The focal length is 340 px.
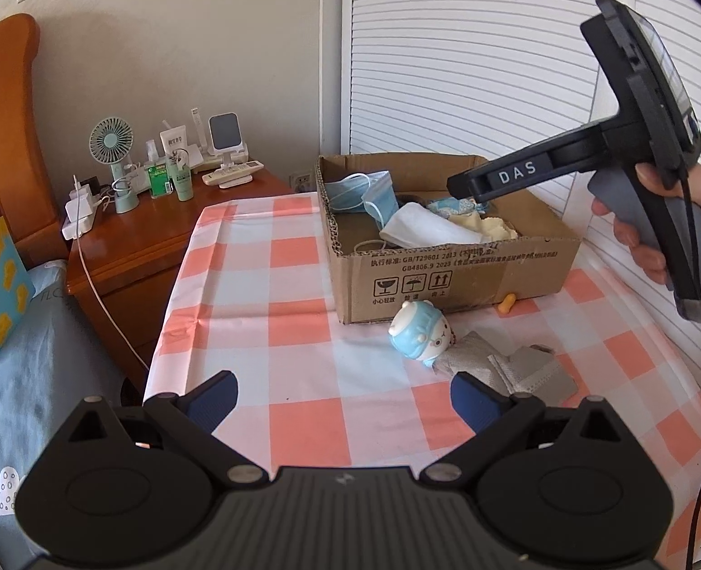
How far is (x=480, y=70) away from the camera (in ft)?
1.750

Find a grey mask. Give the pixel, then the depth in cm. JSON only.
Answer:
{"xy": [516, 369], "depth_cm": 22.6}

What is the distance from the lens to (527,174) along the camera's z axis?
147 millimetres

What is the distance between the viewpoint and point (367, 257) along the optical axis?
250 millimetres

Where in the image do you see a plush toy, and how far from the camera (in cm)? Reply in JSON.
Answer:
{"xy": [418, 337], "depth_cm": 24.6}

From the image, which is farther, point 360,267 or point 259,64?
point 259,64

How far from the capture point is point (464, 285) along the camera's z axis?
28.9cm

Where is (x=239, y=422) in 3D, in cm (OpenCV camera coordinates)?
(-8.2, 10.1, 22.5)

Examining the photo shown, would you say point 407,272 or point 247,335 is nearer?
point 407,272

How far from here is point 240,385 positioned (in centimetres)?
25.0

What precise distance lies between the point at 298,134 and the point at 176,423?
1.037m

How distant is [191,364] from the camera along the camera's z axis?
0.843 feet

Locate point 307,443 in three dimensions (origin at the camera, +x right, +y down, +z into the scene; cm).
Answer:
(-3.0, 11.0, 21.6)

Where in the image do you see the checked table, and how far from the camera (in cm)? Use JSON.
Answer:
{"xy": [280, 280], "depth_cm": 34.7}

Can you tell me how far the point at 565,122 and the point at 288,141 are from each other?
786mm

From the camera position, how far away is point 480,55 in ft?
1.686

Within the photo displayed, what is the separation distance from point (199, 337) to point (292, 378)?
9.6 centimetres

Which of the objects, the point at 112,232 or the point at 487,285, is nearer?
the point at 487,285

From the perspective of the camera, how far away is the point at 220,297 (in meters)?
0.322

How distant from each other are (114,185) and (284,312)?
56.8 centimetres
